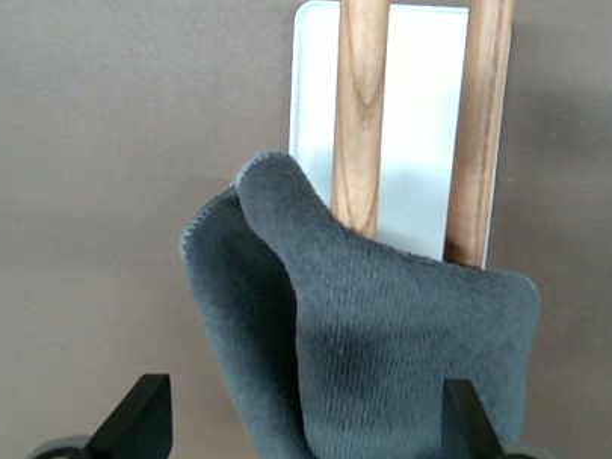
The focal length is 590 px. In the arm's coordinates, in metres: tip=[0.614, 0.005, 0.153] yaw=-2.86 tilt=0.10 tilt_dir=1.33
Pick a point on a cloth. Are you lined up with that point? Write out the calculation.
Cloth: pixel (369, 345)
Spot straight below the gripper: (313, 388)
Gap right in the picture ~ 0.018 m
Gap up in the picture ~ 0.016 m
Picture right, in the arm's axes = (cos(yaw), sin(yaw)) = (cos(-2.86), sin(-2.86)) = (-0.961, -0.278)
Picture up, in the arm's axes = (-sin(yaw), cos(yaw)) = (0.278, -0.961)
Move = gap right * picture right + gap up * picture up = 0.018 * (-0.961, -0.278) + 0.016 * (0.278, -0.961) = (-0.013, -0.020) m
Goal = tip + move = (0.614, 0.005) + (-0.013, -0.020) = (0.601, -0.015) m
Length of the move = sqrt((-0.013)**2 + (-0.020)**2) = 0.024 m
Lined up (within 0.02 m)? 0.024 >= 0.02, so no
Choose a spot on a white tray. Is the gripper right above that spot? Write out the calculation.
White tray: pixel (423, 101)
Spot straight below the gripper: (313, 388)
Gap right in the picture ~ 0.046 m
Gap up in the picture ~ 0.087 m
Picture right, in the arm's axes = (cos(yaw), sin(yaw)) = (cos(-2.86), sin(-2.86)) = (-0.961, -0.278)
Picture up, in the arm's axes = (-sin(yaw), cos(yaw)) = (0.278, -0.961)
Move = gap right * picture right + gap up * picture up = 0.046 * (-0.961, -0.278) + 0.087 * (0.278, -0.961) = (-0.020, -0.096) m
Goal = tip + move = (0.614, 0.005) + (-0.020, -0.096) = (0.594, -0.091) m
Length of the move = sqrt((-0.020)**2 + (-0.096)**2) = 0.098 m
Lined up (within 0.02 m)? 0.098 >= 0.02, so no
